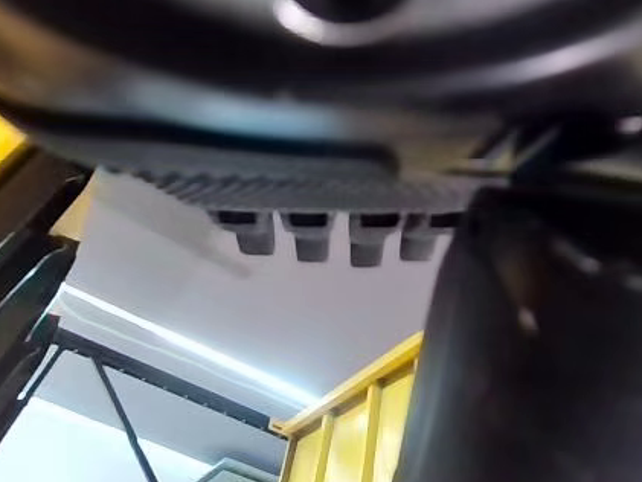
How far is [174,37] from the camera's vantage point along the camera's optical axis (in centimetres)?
5.0

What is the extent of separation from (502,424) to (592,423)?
0.010 meters

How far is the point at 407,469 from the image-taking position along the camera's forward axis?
68 millimetres

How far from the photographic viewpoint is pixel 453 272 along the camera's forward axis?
0.067m

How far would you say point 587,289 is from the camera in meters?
0.048

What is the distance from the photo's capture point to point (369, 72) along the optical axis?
0.169ft

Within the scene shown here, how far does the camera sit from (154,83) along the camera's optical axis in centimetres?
5.4

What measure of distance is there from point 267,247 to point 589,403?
0.248 feet

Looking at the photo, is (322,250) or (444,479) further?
(322,250)

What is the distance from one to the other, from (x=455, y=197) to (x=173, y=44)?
40 millimetres

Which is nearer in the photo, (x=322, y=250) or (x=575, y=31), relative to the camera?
(x=575, y=31)

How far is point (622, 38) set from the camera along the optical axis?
5.0cm

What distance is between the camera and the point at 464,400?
0.059 meters

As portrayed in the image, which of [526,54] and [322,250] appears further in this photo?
[322,250]

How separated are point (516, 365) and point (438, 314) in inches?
0.67

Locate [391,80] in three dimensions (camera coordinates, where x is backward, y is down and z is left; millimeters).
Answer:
(-52, -17, -8)

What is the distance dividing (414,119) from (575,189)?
0.021 metres

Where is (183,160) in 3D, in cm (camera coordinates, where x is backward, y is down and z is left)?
(-6.5, -1.0, 1.9)

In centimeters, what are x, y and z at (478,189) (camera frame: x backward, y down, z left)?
(-6.3, -0.7, -2.2)

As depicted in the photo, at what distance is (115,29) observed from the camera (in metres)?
0.050
